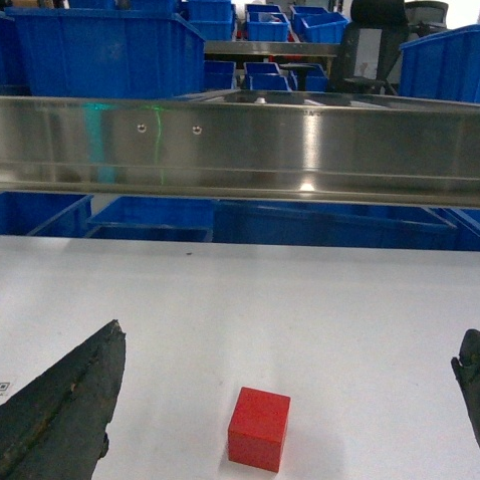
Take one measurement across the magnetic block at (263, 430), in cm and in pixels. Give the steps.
Actual size ≈ 3.4 cm
Endpoints: (230, 423), (284, 435)
Apparent size = √((284 − 230)² + (435 − 423)²) = 55 px
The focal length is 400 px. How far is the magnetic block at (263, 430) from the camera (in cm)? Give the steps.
Distance = focal length × actual size ÷ apparent size = 400 × 3.4 ÷ 55 = 24.7 cm
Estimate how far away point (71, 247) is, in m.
0.494
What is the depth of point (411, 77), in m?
1.109
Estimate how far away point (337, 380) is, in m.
0.331
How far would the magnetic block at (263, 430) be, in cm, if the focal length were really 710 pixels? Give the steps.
Distance = focal length × actual size ÷ apparent size = 710 × 3.4 ÷ 55 = 43.9 cm
